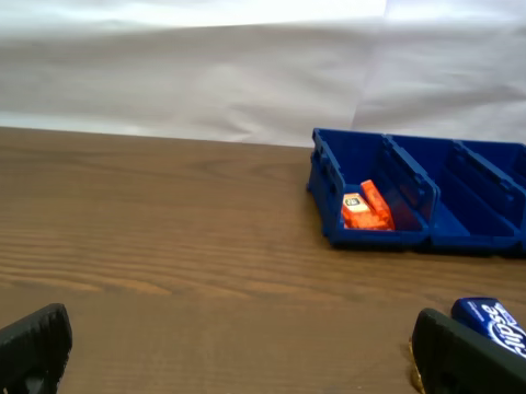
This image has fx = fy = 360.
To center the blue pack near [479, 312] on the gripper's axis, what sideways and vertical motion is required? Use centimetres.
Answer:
19.7 cm to the right, 14.6 cm down
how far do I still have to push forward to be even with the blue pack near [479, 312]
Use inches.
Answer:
6.5 in
